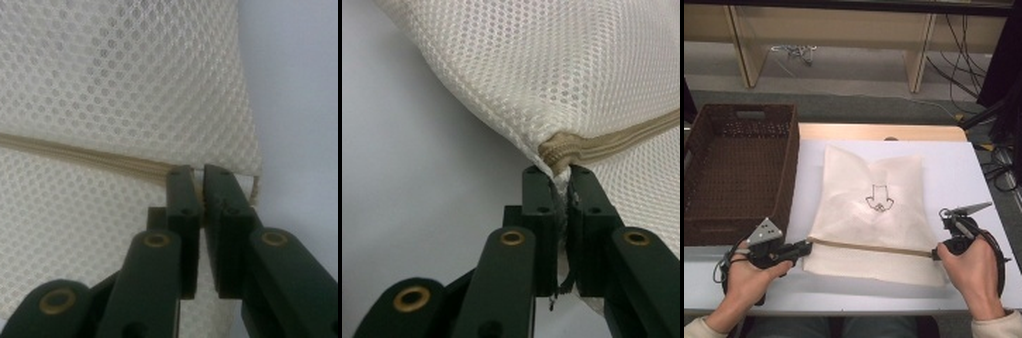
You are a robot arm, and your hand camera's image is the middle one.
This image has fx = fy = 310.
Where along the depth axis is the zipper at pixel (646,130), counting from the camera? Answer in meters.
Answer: About 0.176m.
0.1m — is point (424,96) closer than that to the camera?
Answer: No.
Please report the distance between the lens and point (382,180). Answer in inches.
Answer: About 6.3in.
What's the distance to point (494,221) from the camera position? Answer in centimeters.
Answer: About 16.2cm.
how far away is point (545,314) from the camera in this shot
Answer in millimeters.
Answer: About 137mm.
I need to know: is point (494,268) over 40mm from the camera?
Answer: Yes.
